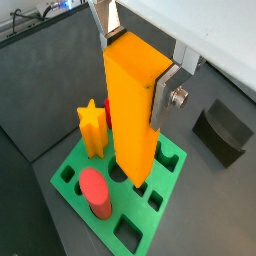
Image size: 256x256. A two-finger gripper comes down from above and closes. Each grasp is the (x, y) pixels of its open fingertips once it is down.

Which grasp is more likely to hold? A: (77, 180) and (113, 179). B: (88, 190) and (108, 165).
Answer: A

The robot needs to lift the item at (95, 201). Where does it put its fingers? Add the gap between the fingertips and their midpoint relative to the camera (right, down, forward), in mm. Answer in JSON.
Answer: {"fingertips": [[82, 208], [109, 178]], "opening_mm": 58, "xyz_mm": [-49, 82, 268]}

